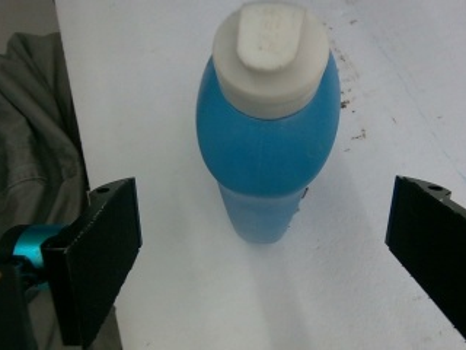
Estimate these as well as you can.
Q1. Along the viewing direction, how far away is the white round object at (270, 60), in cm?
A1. 7.5

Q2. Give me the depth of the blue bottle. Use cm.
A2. 8.5

